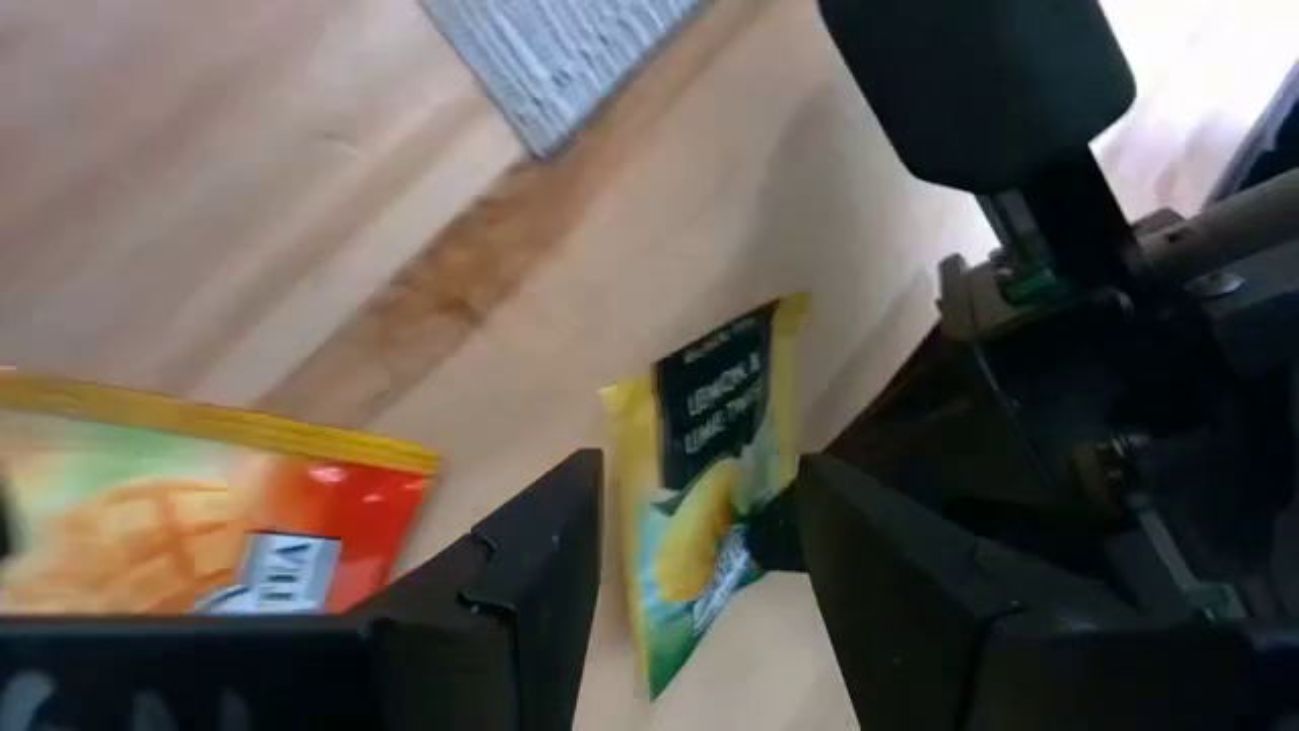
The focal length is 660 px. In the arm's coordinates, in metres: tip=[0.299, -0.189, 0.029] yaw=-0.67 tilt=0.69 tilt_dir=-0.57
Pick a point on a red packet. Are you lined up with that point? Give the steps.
Red packet: at (183, 516)
Going straight down, the gripper lands at: (644, 450)
Offset right in the image ≈ -0.070 m
Offset up in the image ≈ 0.010 m (measured parallel to the ground, though from here the point appears below the landing spot)
Image right, in the arm's axes = (cos(yaw), sin(yaw)) = (cos(-0.67), sin(-0.67)) = (0.784, -0.621)
Image up, in the arm's axes = (-sin(yaw), cos(yaw)) = (0.621, 0.784)
Move = offset right × image right + offset up × image up = -0.070 × (0.784, -0.621) + 0.010 × (0.621, 0.784) = (-0.049, 0.051) m
Target = tip + move = (0.299, -0.189) + (-0.049, 0.051) = (0.250, -0.138) m
Length of the move = √((-0.049)² + 0.051²) = 0.071 m
Lined up (within 0.02 m)? 0.071 ≥ 0.02, so no
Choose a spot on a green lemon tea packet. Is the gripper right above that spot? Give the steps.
Green lemon tea packet: at (715, 472)
Going straight down, the gripper lands at: (644, 450)
Offset right in the image ≈ 0.017 m
Offset up in the image ≈ -0.008 m
Image right, in the arm's axes = (cos(yaw), sin(yaw)) = (cos(-0.67), sin(-0.67)) = (0.784, -0.621)
Image up, in the arm's axes = (-sin(yaw), cos(yaw)) = (0.621, 0.784)
Move = offset right × image right + offset up × image up = 0.017 × (0.784, -0.621) + (-0.008) × (0.621, 0.784) = (0.008, -0.017) m
Target = tip + move = (0.299, -0.189) + (0.008, -0.017) = (0.307, -0.206) m
Length of the move = √(0.008² + (-0.017)²) = 0.019 m
Lined up (within 0.02 m)? 0.019 < 0.02, so yes
